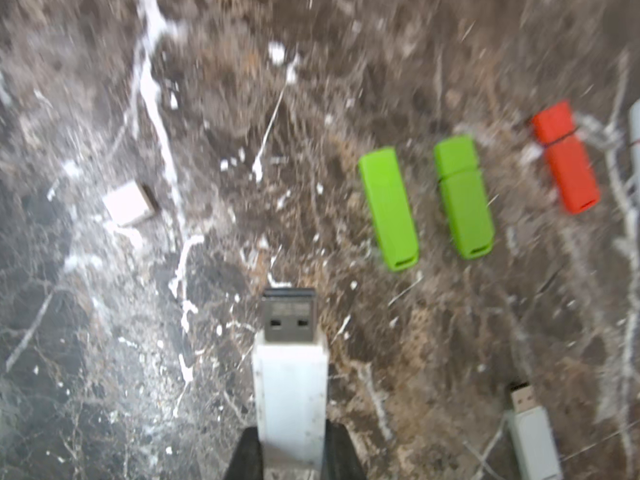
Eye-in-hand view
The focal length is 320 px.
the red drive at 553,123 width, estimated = 0.020 m.
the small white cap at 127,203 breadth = 0.020 m.
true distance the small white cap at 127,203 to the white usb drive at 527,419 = 0.238 m.
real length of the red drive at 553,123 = 0.055 m.
